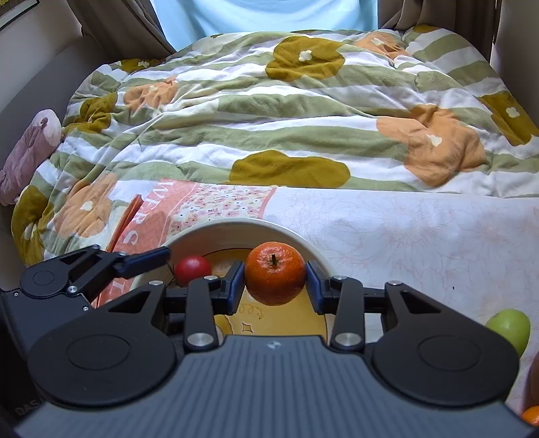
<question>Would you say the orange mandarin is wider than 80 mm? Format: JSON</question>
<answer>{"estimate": false}</answer>
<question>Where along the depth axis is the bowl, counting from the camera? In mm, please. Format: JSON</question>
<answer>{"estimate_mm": 224}</answer>
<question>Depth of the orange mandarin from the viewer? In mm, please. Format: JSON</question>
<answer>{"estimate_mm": 125}</answer>
